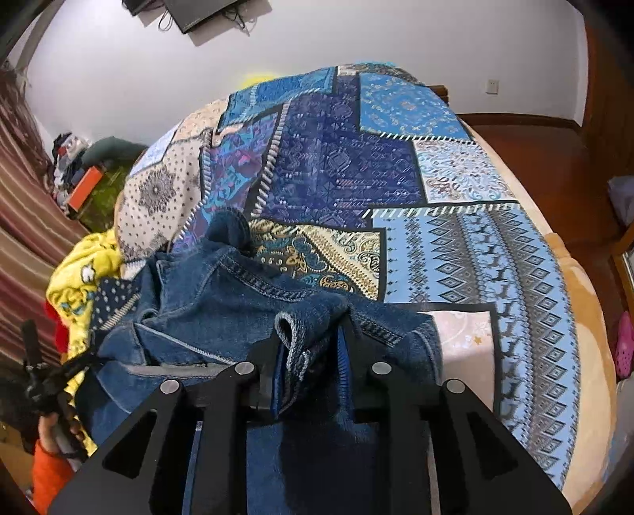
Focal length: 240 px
**Quick one: depth of the point at (140,227), in millimetres? Tell me briefly.**
Around 422 millimeters.

**Quick one: depth of the point at (134,205), in millimetres? Tell me briefly.**
Roughly 418 millimeters.

**From the point at (359,107), how far is the point at (304,98), in millimetres? Answer in a sentence.**
My estimate is 93 millimeters.

**What depth does the camera see the point at (428,275) at, in millimetres? Tell me briefly.**
Estimated at 192 millimeters.

**How far would I have to move to get from the point at (481,358) to the point at (134,205) in a straight line, in millimetres? Answer in a sentence.**
I get 605 millimeters.

**Is the point at (481,358) more remote from the camera than the point at (304,98)?**
No.

